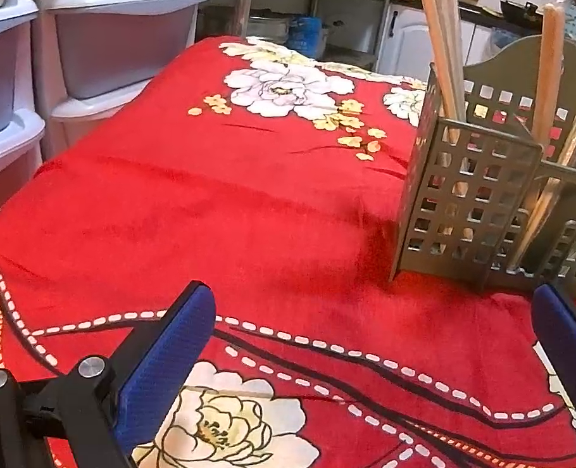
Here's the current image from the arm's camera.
Compared with point (x=188, y=162), is point (x=567, y=112) closer to the camera?
Answer:
yes
Compared with point (x=570, y=149), is point (x=421, y=442) closer to the camera?
Answer:
yes
Is it more than 0.1 metres from the camera to point (x=570, y=125)?
Answer:
yes
Find the distance between point (x=473, y=317) and the camera.
Answer:
0.205 metres
What's the distance from my viewpoint to point (x=420, y=227)?
Answer:
0.220 metres
